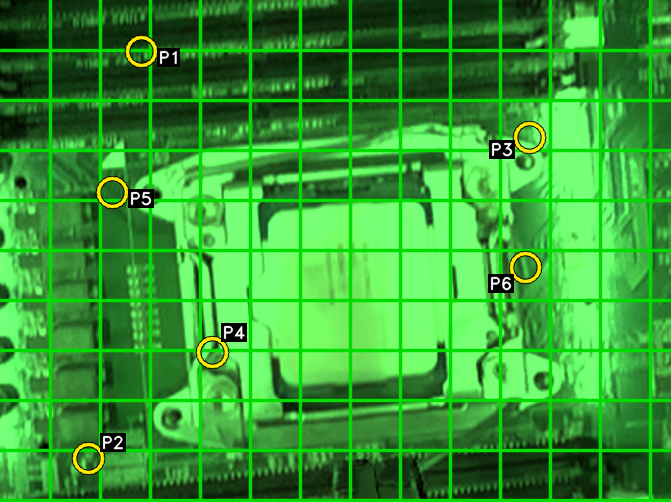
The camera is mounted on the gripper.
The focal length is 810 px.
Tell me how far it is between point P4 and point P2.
0.041 m

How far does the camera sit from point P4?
0.202 m

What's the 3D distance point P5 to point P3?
0.107 m

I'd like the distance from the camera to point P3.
0.207 m

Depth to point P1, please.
0.197 m

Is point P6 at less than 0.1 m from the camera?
Nope

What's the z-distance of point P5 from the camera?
0.201 m

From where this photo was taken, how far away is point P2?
0.206 m

